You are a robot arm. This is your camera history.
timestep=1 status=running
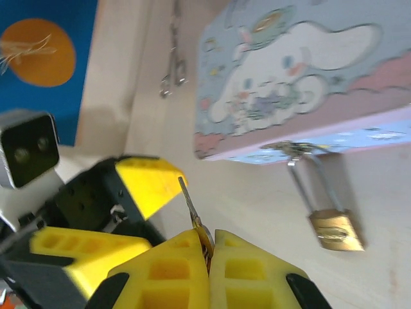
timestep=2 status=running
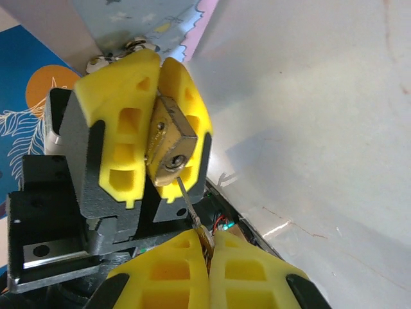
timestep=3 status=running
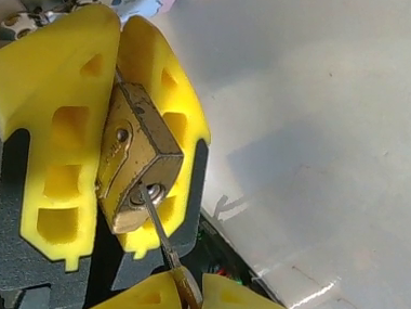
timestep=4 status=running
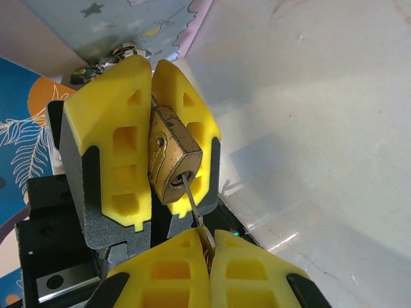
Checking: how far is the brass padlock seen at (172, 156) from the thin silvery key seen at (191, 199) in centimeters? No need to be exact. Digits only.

2

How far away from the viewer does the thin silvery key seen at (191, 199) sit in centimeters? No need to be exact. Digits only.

9

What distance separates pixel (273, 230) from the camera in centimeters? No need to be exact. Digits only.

21

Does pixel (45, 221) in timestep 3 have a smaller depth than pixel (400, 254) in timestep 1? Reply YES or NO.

YES

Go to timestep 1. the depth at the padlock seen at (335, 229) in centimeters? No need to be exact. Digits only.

17

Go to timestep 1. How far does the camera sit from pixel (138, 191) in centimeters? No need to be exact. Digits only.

22

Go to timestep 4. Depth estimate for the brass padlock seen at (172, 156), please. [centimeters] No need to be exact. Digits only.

8

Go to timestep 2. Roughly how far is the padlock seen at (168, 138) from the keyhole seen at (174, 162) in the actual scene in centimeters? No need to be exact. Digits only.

1

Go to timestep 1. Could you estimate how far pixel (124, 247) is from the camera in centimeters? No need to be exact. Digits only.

13

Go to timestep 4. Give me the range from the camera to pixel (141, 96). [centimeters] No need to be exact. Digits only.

9

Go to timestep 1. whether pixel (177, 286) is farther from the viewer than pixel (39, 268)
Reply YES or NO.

NO

